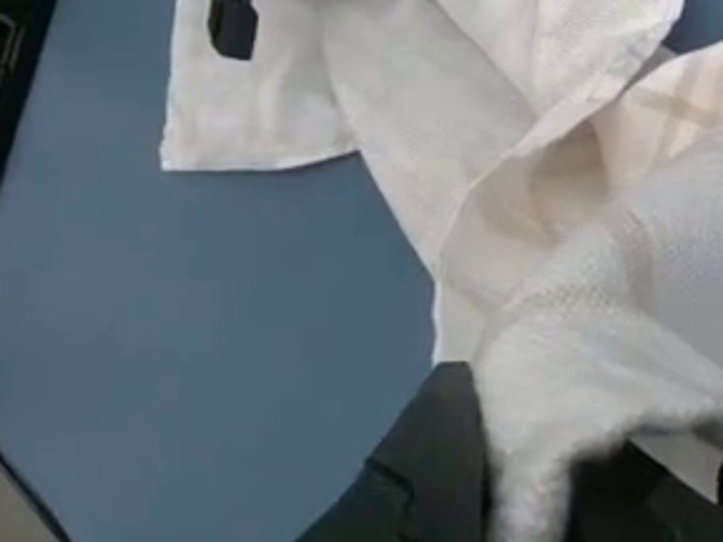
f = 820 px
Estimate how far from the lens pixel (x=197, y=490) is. 567 mm
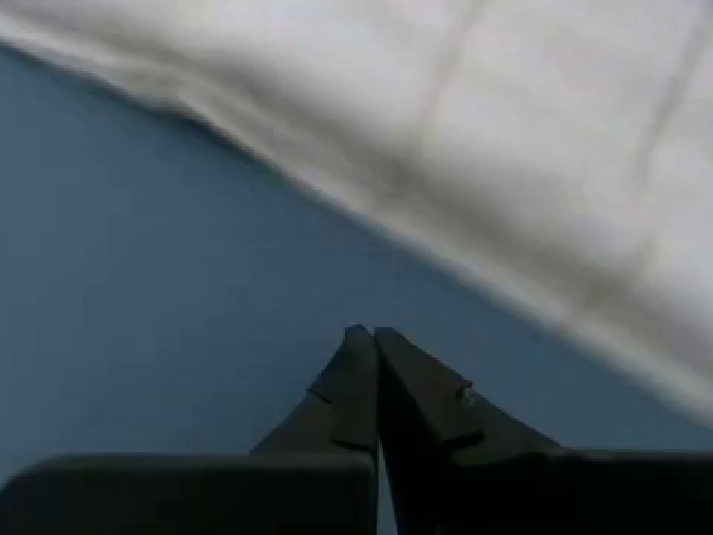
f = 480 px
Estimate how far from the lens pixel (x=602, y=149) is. 150 mm
